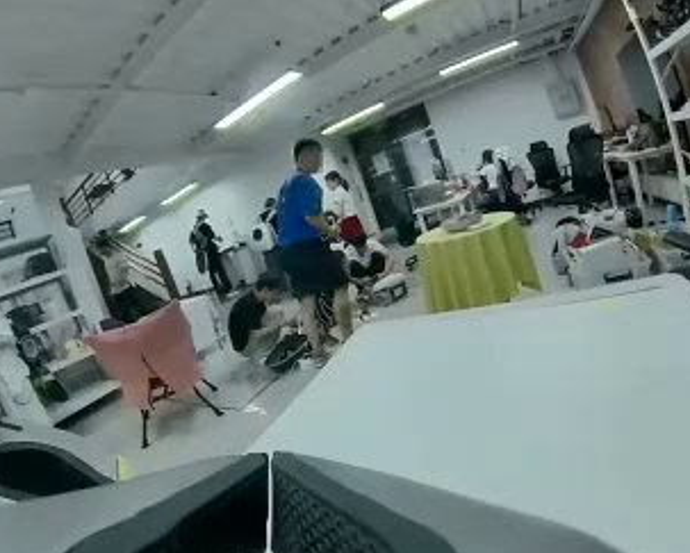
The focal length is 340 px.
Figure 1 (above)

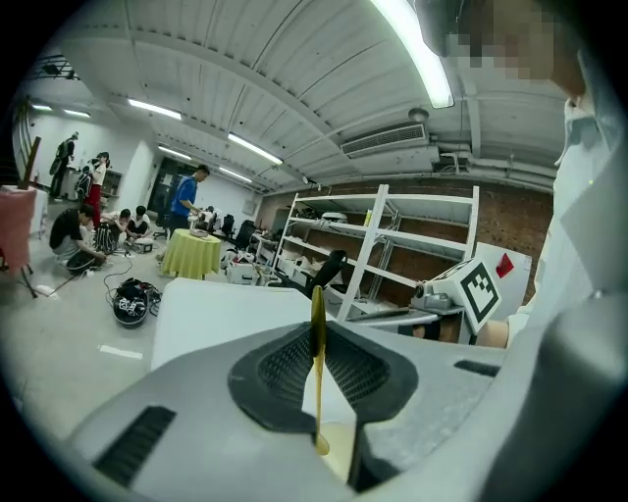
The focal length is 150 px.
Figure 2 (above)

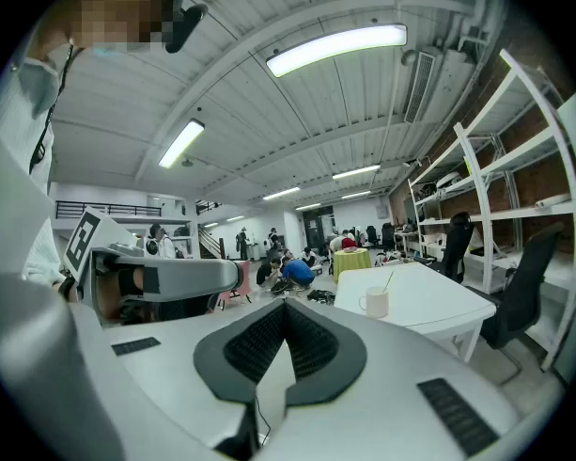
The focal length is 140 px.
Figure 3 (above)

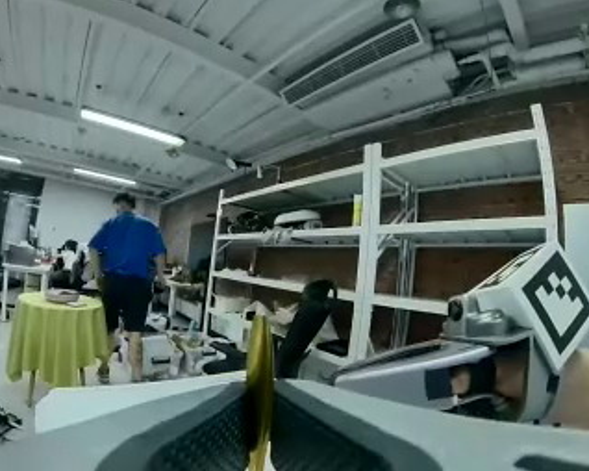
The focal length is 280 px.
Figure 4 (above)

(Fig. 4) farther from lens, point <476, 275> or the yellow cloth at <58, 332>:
point <476, 275>
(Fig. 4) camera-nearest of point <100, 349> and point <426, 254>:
point <100, 349>
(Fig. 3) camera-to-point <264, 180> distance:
13.9 ft
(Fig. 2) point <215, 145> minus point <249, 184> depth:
-7.2 ft
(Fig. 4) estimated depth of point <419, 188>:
7.5 ft
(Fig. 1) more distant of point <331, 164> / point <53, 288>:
point <331, 164>
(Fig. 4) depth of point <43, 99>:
8.7 ft
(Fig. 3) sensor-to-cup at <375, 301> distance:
1.5 ft
